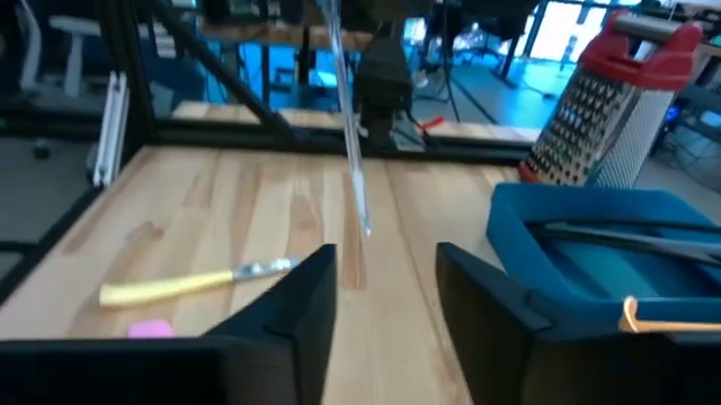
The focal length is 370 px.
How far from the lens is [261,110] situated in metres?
0.55

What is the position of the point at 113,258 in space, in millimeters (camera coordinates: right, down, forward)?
(-246, 59, 364)

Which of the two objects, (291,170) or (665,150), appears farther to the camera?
(665,150)

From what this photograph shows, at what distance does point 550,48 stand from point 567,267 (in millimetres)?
4534

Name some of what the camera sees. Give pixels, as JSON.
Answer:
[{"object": "clear handle", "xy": [350, 135]}]

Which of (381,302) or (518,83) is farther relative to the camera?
(518,83)

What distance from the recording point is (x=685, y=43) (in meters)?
0.40

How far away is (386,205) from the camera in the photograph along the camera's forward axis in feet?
1.64

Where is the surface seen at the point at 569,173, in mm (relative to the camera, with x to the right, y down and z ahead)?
(296, -36, 510)

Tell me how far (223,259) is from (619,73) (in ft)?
1.67

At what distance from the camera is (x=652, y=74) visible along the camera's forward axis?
417 mm

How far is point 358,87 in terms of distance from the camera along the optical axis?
54.1cm

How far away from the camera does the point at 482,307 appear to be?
0.253ft

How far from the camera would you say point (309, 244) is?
41.7 cm

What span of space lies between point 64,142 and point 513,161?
72.0cm

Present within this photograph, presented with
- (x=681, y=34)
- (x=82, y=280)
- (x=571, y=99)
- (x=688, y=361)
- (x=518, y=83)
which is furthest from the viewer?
(x=518, y=83)

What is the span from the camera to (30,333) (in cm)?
28.9

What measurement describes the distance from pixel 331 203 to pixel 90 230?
274mm
